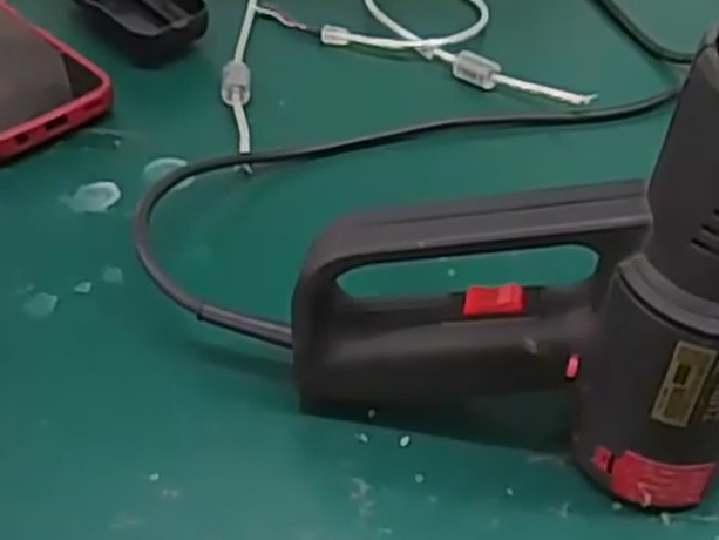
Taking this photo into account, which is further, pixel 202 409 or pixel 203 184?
pixel 203 184

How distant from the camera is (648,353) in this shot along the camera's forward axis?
0.999ft

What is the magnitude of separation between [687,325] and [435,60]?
316 mm

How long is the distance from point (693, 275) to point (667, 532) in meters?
0.124

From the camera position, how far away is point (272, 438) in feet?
1.254

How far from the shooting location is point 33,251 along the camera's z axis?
17.82 inches

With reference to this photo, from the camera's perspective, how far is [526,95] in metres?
0.528

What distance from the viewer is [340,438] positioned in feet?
1.245

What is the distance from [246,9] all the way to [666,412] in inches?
15.63

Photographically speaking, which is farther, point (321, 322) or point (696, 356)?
point (321, 322)

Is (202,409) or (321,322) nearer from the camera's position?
(321,322)

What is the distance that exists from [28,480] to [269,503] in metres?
0.093

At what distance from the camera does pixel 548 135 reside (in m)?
0.499

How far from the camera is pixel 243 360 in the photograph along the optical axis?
1.345ft

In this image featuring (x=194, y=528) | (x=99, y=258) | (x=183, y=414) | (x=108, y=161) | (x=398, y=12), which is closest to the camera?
(x=194, y=528)

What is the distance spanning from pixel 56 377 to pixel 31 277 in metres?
0.063

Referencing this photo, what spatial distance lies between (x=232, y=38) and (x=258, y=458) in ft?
0.993

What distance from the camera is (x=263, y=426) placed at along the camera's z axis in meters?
0.386

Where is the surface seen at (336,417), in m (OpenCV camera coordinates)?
(-0.009, 0.062, 0.387)

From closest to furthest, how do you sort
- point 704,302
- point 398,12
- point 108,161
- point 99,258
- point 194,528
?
1. point 704,302
2. point 194,528
3. point 99,258
4. point 108,161
5. point 398,12

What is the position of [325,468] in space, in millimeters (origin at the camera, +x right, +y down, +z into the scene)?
(-13, 80, 370)

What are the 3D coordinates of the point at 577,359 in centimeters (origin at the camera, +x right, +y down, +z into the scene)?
(8.0, 3.3, 33.3)

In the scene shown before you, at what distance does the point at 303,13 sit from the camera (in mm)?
603
